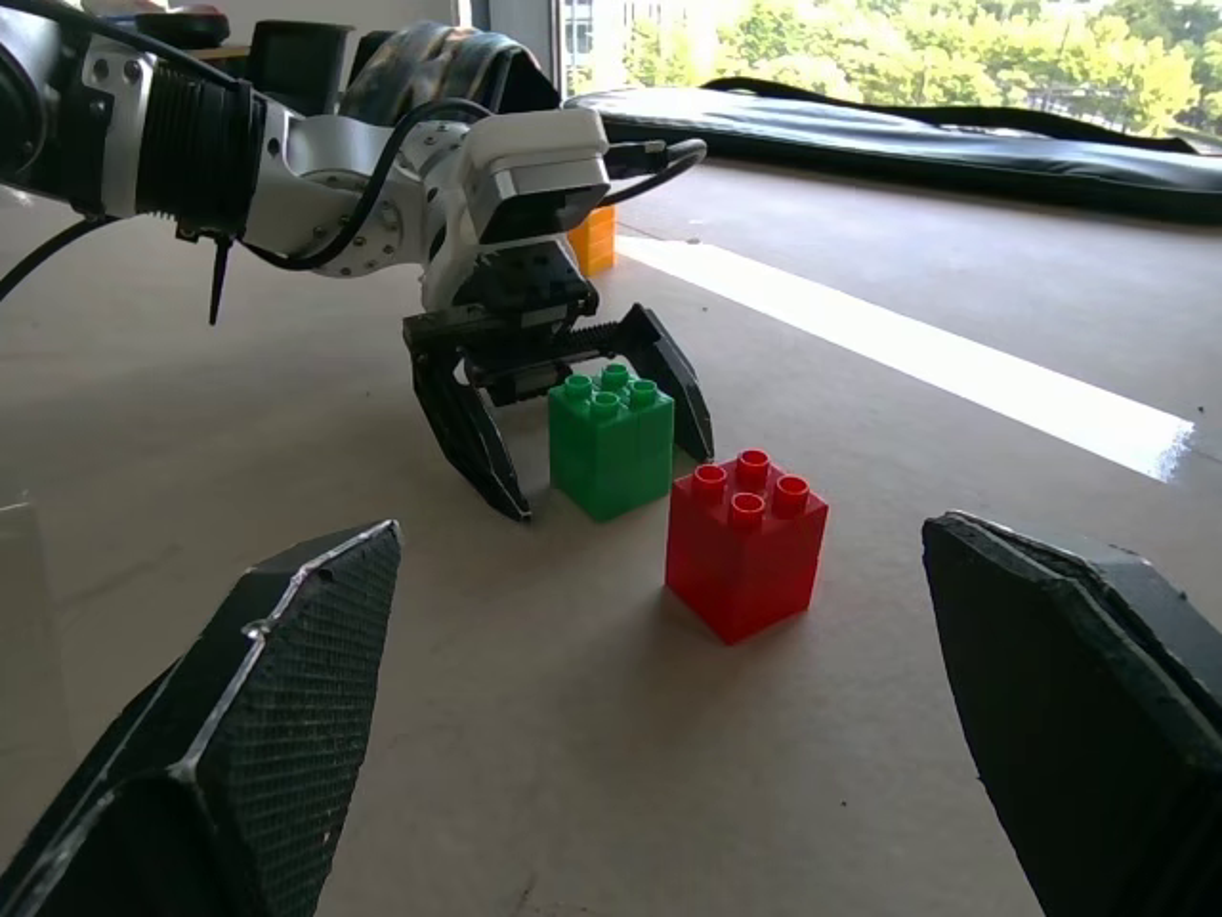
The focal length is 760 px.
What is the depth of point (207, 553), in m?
0.228
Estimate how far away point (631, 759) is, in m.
0.172
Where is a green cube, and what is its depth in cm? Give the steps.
Location: (613, 421)
Opposite edges: (610, 365), (613, 516)
Apparent span = √((613 - 610)² + (516 - 365)²) = 151 px
Physical span ≈ 4.9 cm
Distance from the camera = focal length · physical span / apparent span = 760 · 4.9 / 151 = 24.7 cm
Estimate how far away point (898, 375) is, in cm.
34.1
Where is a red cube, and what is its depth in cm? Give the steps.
Location: (745, 539)
Opposite edges: (738, 641), (753, 449)
Apparent span = √((753 - 738)² + (641 - 449)²) = 193 px
Physical span ≈ 5.1 cm
Distance from the camera = focal length · physical span / apparent span = 760 · 5.1 / 193 = 20.1 cm
